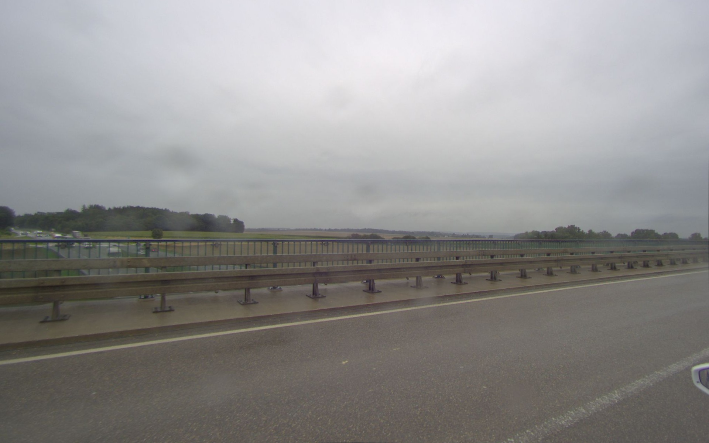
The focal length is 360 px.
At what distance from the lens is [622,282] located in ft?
31.5

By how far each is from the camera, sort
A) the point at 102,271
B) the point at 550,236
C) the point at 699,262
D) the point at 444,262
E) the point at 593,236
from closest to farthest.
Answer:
the point at 102,271 → the point at 444,262 → the point at 550,236 → the point at 593,236 → the point at 699,262

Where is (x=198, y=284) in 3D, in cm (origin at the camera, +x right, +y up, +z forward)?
(-252, -91, 577)

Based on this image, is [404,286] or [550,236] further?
[550,236]

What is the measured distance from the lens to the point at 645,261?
48.2 feet

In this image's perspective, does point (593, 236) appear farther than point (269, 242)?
Yes

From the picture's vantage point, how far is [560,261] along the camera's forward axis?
11.1 m

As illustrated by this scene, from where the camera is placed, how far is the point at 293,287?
7753 millimetres

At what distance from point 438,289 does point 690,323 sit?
421 centimetres

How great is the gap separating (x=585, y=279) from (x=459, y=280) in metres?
4.13

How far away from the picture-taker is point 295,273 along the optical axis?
263 inches

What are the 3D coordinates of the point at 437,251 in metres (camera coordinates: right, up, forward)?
(1.95, -0.63, 8.82)

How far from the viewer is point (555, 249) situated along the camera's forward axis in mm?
13025

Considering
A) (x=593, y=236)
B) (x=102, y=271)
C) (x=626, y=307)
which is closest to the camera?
(x=102, y=271)

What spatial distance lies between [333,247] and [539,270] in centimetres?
706

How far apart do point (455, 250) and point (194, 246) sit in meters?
6.01

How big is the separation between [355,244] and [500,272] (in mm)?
4909

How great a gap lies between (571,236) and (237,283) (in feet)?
40.9

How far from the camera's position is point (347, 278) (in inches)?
283

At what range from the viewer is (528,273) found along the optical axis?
423 inches

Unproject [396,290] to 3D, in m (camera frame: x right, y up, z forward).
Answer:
(0.82, -1.35, 7.68)

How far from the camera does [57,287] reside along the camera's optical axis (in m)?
4.96

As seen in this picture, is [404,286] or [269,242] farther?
[404,286]
